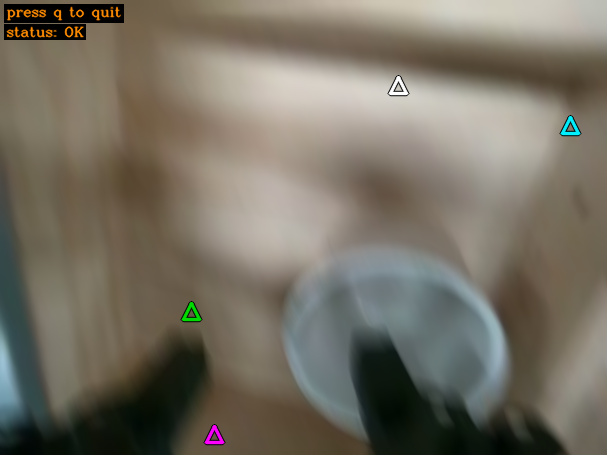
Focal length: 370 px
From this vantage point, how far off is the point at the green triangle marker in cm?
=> 28.9 centimetres
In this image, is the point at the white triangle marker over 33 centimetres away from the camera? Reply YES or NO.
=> NO
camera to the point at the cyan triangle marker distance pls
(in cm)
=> 17.8 centimetres
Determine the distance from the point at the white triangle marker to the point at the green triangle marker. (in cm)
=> 22.0 centimetres
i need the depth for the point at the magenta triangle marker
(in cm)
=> 26.3 centimetres
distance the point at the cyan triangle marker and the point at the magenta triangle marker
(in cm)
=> 29.2 centimetres
